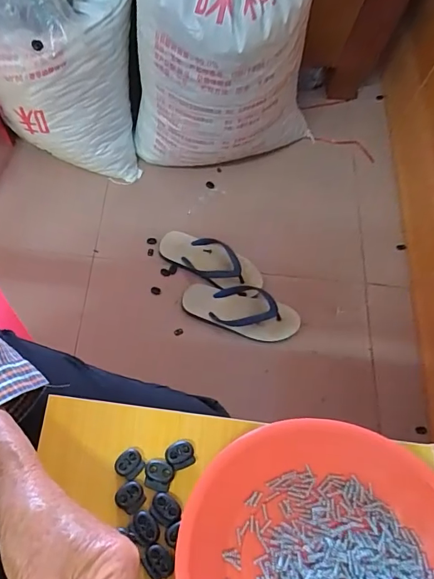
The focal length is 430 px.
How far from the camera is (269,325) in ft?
3.02

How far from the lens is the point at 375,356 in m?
0.92

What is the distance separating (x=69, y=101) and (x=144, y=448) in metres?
0.79

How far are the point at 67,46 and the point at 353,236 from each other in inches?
27.11

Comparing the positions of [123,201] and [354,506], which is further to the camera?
[123,201]

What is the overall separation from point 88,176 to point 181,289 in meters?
0.38

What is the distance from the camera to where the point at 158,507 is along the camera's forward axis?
0.985ft

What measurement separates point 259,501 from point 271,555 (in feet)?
0.11

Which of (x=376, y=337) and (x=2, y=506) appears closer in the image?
(x=2, y=506)

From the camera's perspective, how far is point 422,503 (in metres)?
0.33

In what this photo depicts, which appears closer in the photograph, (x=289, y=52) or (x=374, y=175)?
(x=289, y=52)

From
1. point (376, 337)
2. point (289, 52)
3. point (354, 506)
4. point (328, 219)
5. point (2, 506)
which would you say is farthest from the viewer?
point (328, 219)

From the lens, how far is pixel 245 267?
984 millimetres

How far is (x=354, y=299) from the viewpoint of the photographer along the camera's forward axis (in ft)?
3.20

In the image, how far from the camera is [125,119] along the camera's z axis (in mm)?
1017

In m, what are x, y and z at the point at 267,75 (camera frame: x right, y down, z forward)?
(0.072, -0.376, 0.841)

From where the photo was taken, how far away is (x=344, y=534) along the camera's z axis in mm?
314

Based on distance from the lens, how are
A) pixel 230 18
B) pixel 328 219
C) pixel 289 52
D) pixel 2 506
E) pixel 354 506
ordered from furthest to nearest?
pixel 328 219 > pixel 289 52 > pixel 230 18 > pixel 354 506 > pixel 2 506

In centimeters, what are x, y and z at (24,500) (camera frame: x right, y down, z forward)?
(-11.7, 12.9, 23.2)

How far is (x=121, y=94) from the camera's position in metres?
0.96

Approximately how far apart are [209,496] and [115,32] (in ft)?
2.86

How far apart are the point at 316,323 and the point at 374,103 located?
65.3 centimetres

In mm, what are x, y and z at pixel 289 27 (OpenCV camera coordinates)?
(99, -428, 792)
